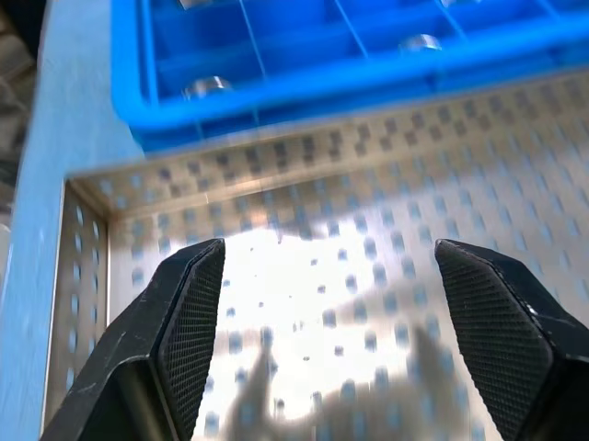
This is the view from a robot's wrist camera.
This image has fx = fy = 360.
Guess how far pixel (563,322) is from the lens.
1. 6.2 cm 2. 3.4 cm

1. 6.2 cm

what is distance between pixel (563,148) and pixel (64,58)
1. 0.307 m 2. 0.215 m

1. 0.307 m

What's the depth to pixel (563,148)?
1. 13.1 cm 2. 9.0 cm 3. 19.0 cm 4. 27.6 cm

3. 19.0 cm

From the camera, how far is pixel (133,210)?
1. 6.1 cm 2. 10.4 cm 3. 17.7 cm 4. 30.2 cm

3. 17.7 cm

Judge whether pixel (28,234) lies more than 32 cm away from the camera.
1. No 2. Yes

1. No

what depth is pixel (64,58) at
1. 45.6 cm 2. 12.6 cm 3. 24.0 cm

3. 24.0 cm

